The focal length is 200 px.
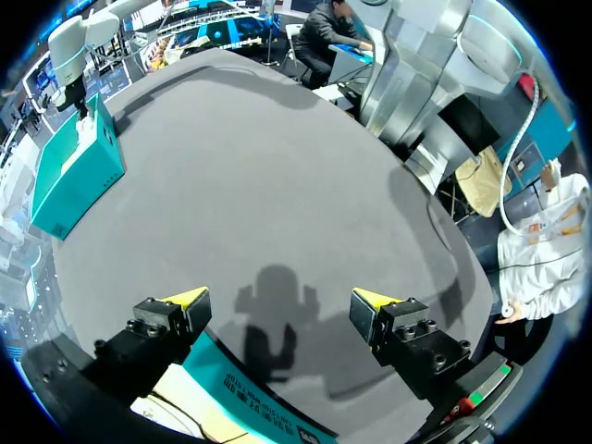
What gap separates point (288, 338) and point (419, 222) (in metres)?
0.390

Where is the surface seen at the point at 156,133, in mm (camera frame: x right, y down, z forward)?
(-365, -241, 405)

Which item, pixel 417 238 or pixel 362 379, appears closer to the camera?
pixel 362 379

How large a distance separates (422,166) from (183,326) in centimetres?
107.9

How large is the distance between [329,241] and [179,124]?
48.5 cm

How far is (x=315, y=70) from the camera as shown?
4.040ft

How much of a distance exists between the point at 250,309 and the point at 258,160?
11.68 inches

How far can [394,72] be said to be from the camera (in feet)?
1.584

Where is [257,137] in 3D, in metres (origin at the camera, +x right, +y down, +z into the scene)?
(-0.077, -0.199, 0.429)

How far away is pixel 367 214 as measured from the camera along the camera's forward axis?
39.0 cm

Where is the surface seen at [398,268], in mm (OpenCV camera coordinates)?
(224, 98, 354)

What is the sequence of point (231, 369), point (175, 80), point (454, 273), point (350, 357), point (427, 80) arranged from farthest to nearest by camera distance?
point (175, 80) → point (427, 80) → point (454, 273) → point (350, 357) → point (231, 369)

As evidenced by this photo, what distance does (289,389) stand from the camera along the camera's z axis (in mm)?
246

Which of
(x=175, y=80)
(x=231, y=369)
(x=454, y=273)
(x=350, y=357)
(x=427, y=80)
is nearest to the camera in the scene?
(x=231, y=369)

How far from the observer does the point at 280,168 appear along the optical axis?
0.403 meters

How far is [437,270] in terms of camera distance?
0.364 meters

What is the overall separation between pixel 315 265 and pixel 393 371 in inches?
11.46

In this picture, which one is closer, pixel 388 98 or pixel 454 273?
pixel 454 273

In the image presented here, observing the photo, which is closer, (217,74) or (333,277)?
(333,277)

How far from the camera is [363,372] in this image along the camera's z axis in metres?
0.269

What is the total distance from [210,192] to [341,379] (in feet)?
1.438

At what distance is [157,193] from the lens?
0.346m

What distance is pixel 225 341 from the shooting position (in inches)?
10.53
